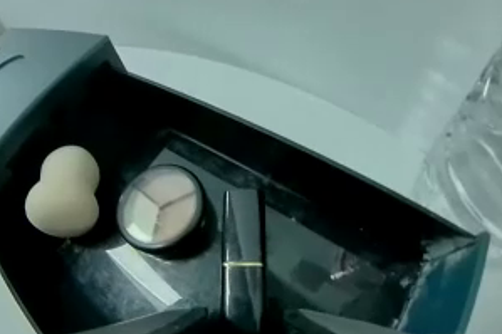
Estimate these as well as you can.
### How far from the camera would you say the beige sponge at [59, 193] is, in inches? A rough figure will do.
5 inches

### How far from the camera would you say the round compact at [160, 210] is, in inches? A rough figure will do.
5 inches

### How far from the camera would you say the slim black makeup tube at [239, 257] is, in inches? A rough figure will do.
4 inches

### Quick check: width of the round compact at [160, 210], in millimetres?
48 millimetres

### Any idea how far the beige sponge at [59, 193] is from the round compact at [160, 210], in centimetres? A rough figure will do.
6 centimetres

